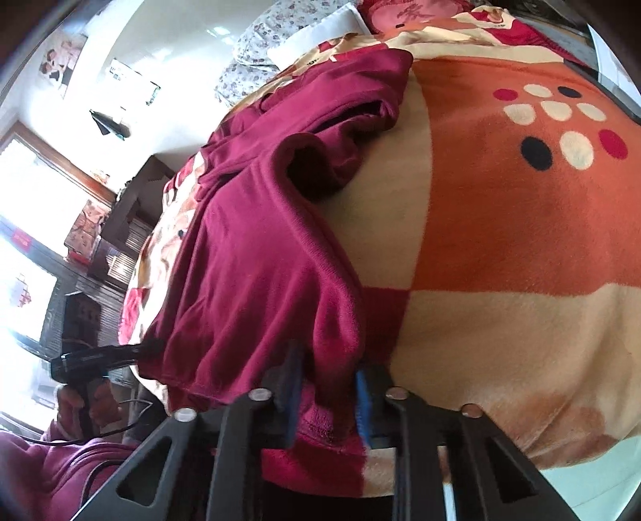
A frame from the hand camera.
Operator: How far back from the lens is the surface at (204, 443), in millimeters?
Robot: 62 mm
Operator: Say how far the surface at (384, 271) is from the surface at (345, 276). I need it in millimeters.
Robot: 33 mm
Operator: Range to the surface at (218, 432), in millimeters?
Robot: 64 mm
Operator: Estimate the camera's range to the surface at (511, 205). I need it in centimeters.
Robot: 10 cm
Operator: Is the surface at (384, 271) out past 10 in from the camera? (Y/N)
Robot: N
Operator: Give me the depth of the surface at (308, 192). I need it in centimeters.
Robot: 18 cm
